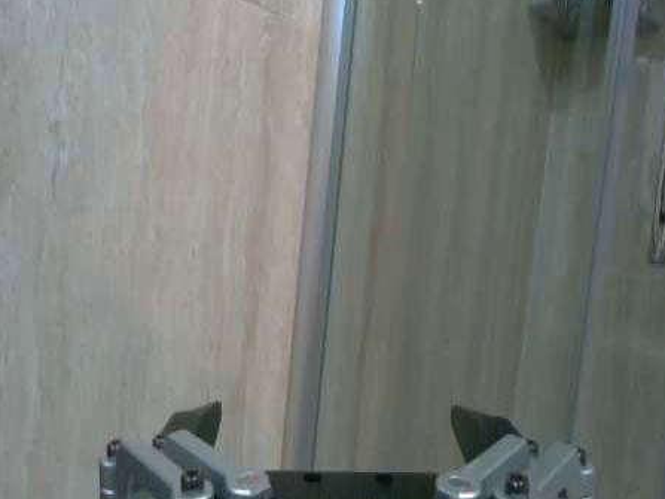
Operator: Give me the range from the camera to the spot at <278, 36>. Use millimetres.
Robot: 648 mm from the camera.
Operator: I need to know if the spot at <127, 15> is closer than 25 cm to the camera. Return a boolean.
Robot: false
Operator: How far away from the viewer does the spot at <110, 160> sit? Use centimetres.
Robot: About 51.0 cm from the camera.
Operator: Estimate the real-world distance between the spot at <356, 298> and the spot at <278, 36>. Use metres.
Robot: Just about 0.285 m.
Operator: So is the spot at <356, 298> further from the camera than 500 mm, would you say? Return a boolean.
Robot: true
